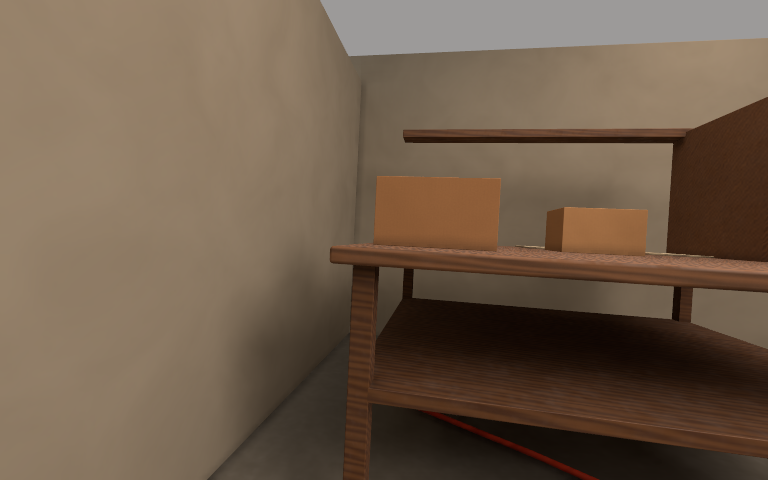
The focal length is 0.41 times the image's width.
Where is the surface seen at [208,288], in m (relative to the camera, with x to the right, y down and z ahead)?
(-0.530, 0.146, 0.996)

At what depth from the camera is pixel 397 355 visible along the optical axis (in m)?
1.097

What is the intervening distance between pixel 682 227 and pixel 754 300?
0.986 m

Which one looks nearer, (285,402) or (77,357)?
(77,357)

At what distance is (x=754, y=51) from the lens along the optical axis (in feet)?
7.065

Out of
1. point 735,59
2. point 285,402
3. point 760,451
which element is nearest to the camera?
point 760,451

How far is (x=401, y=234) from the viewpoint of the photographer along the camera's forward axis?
1.040 m

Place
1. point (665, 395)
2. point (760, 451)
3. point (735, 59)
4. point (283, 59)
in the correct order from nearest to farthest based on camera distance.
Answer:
point (760, 451), point (665, 395), point (283, 59), point (735, 59)

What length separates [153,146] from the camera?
30.84 inches

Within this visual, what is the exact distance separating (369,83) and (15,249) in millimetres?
2450

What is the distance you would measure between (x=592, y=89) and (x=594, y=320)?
1.627 metres

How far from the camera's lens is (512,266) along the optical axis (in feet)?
2.447

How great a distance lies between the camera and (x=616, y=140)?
1.940m

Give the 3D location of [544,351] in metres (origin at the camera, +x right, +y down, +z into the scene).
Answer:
(0.589, 0.409, 1.213)

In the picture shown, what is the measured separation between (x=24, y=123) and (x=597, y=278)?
110.3cm

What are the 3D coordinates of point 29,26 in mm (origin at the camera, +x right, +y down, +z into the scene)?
(-582, -350, 542)

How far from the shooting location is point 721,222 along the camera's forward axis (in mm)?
1558

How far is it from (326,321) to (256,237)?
994 millimetres

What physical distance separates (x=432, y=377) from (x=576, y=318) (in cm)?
123.0

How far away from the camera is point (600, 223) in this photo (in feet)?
4.256

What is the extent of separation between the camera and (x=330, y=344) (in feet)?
7.157

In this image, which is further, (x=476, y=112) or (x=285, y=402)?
(x=476, y=112)

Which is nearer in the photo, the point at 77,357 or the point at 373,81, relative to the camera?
the point at 77,357
